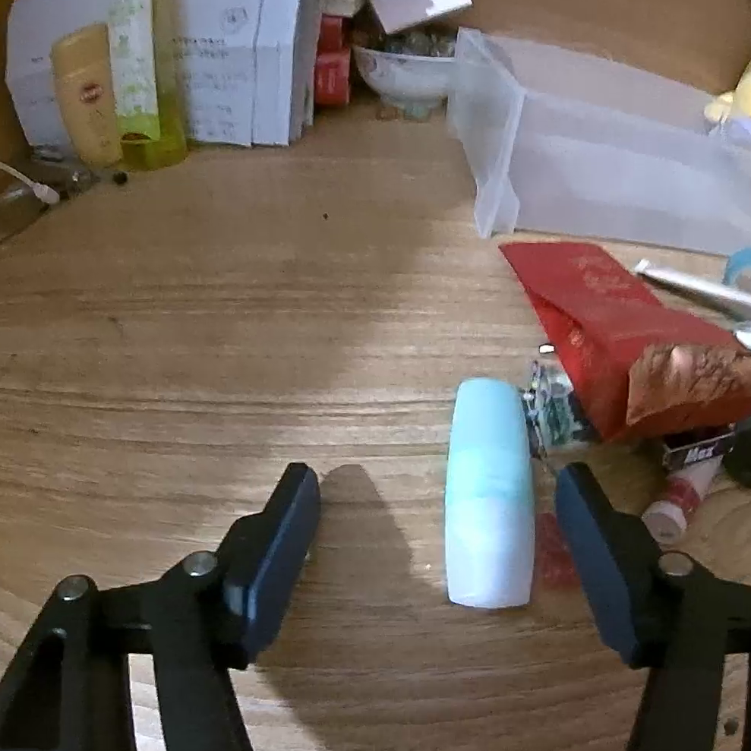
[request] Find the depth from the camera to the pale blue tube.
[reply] ~0.116 meters
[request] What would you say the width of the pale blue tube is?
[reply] ~0.025 meters
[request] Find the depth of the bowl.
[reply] ~0.301 meters
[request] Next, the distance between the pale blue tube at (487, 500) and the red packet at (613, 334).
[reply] ~0.060 meters
